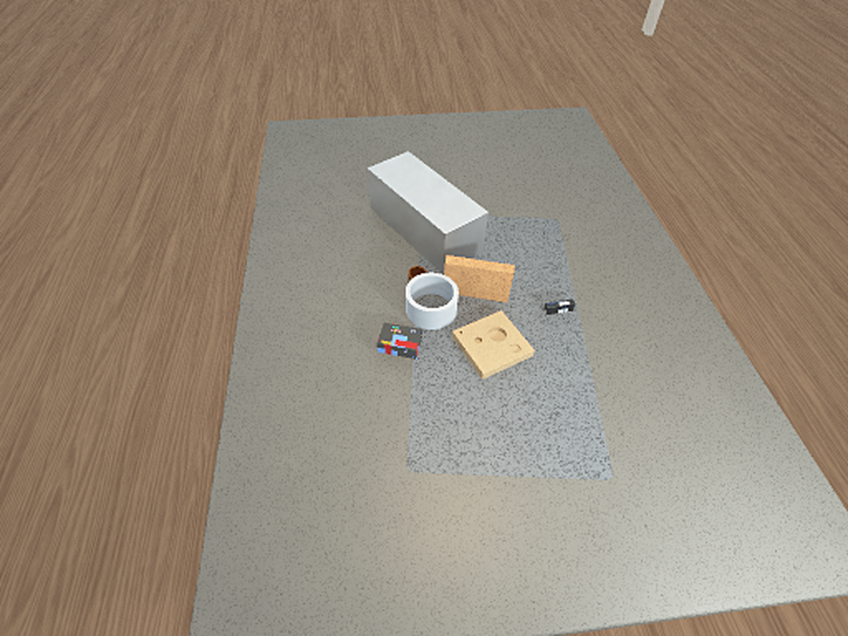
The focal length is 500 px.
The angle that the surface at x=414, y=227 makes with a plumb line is 0 degrees.
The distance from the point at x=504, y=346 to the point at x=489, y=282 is 12.4 cm.
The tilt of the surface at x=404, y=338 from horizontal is 1 degree.
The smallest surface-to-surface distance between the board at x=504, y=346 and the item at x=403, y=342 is 5.1 cm.
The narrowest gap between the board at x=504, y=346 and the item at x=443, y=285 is 2.5 cm.
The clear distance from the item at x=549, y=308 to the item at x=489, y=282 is 6.5 cm.
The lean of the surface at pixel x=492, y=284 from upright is 0 degrees.
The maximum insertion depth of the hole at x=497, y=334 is 1.0 cm.
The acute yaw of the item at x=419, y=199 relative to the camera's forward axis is 39 degrees.
